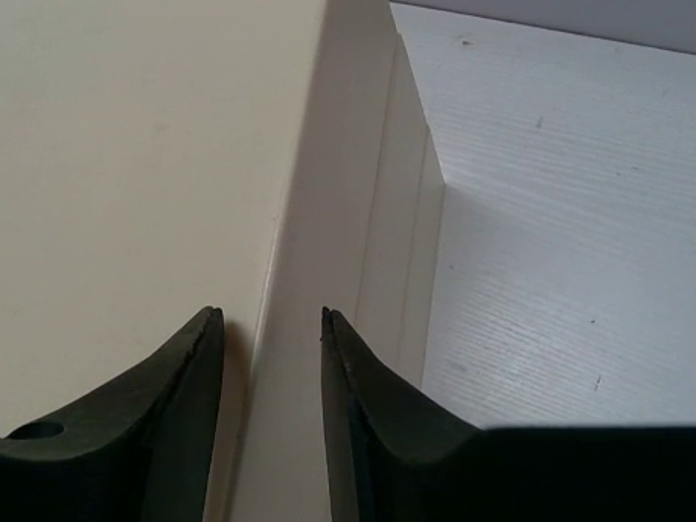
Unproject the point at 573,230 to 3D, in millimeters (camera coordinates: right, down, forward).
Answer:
(133, -18, 365)

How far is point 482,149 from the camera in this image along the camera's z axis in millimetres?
394

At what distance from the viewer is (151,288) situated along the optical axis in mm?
155

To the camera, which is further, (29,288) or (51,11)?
(51,11)

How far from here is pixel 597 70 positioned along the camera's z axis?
15.21 inches

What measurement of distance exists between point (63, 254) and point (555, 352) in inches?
10.88

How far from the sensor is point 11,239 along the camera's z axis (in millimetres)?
175

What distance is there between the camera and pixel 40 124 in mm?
184

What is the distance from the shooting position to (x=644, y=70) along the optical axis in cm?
37.9

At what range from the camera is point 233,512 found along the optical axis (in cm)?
13.3

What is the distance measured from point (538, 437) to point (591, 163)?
1.217ft

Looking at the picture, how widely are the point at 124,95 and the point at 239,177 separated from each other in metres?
0.053

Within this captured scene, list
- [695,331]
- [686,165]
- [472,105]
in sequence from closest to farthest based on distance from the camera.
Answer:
[695,331], [686,165], [472,105]

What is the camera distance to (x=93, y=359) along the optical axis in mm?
155

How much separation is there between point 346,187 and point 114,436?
5.22 inches

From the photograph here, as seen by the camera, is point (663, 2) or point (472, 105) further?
point (472, 105)

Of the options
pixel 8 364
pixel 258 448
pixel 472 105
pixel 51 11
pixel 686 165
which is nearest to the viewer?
pixel 258 448

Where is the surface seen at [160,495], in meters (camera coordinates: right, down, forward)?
(-0.026, 0.033, 0.081)

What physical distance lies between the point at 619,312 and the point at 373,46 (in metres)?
0.223

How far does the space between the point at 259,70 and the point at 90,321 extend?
84 millimetres

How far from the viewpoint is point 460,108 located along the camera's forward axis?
405 mm

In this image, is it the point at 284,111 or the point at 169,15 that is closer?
the point at 284,111

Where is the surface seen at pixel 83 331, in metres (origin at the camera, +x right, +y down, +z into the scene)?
(-0.073, 0.019, 0.159)
